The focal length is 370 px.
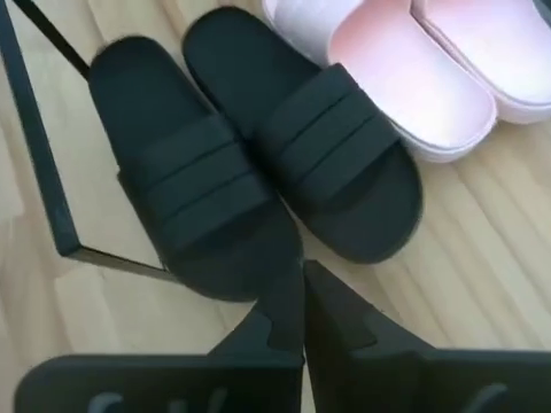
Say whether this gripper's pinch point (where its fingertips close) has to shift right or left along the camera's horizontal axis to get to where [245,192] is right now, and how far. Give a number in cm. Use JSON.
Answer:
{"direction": "left", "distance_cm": 2.9}

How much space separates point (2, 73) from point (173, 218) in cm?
33.6

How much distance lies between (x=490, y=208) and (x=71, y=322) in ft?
1.315

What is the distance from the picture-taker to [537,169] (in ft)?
1.157

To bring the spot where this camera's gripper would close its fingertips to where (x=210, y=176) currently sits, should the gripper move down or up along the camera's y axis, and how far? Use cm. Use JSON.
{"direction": "up", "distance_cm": 4.0}

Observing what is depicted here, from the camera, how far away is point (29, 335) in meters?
0.333

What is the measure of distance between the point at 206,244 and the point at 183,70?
18.8 cm

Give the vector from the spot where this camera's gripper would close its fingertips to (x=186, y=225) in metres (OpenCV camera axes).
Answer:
(-0.069, -0.006, 0.144)

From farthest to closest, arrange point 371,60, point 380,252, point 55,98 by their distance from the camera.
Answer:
point 55,98
point 371,60
point 380,252

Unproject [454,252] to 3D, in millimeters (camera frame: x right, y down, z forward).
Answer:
(160, 42, 335)

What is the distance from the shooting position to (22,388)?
0.113 feet

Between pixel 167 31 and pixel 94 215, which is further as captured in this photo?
pixel 167 31

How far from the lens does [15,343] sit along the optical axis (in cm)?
33.2

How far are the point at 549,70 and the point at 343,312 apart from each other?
12.75 inches

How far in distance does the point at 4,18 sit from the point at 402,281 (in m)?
0.340

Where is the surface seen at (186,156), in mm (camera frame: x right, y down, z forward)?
(-61, -34, 251)

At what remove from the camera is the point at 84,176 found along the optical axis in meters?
0.375

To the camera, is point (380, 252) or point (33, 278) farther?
point (33, 278)

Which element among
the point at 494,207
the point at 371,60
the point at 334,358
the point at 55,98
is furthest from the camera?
the point at 55,98

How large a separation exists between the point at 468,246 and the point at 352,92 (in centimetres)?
18.1

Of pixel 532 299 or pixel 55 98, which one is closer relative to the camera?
pixel 532 299

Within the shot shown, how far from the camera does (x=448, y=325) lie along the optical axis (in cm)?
31.9

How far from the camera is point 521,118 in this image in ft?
0.993

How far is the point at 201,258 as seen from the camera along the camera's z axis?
270 mm

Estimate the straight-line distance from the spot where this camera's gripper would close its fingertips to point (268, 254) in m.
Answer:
0.166

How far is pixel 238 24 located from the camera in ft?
1.069

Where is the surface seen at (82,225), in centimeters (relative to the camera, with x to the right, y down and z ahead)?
(-19.1, 1.9, 36.0)
